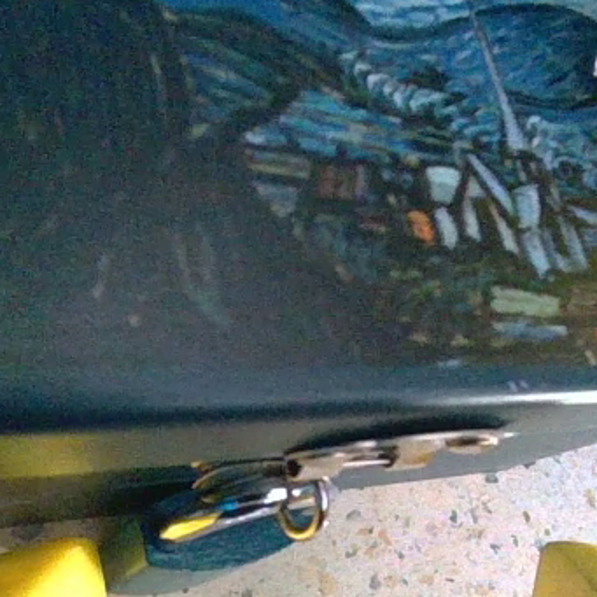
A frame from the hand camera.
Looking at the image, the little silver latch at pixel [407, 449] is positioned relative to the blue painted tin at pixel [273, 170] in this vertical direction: down.
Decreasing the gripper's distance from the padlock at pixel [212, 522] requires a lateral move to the left.
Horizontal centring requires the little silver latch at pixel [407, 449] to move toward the left.
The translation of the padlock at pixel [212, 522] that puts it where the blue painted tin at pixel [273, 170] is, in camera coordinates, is 0.008 metres to the right, 0.033 metres up and 0.026 metres back.
